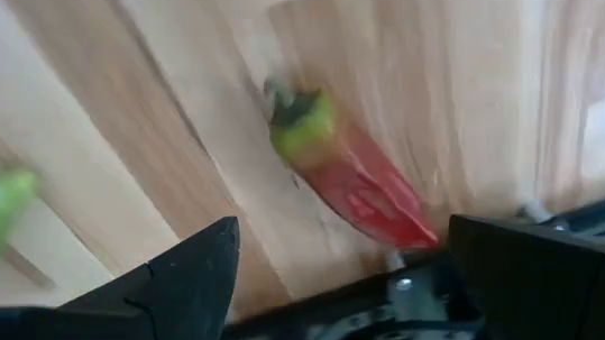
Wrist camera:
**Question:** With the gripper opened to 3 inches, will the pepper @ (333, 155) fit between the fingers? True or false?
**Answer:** True

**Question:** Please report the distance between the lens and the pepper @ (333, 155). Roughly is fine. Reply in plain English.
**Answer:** That's 7 inches.

